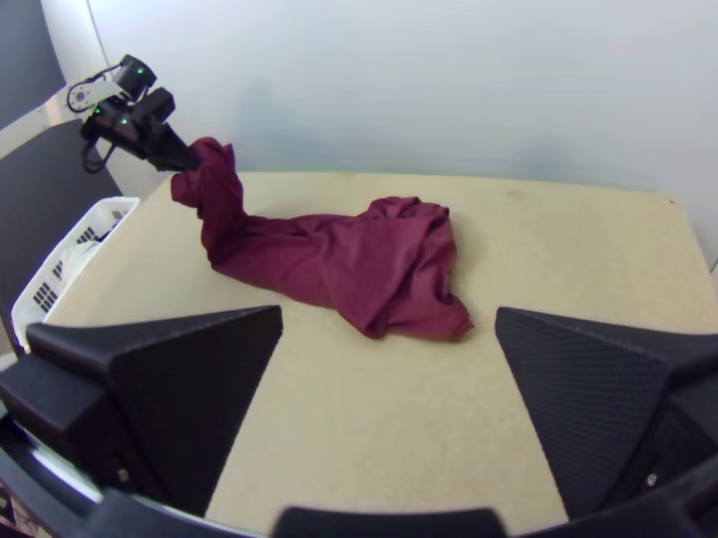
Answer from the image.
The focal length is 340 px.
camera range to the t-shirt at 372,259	0.414 m.
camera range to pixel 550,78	0.450 m.
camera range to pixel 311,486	0.286 m.
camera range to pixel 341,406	0.339 m.
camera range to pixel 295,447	0.318 m.
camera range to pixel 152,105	0.378 m.
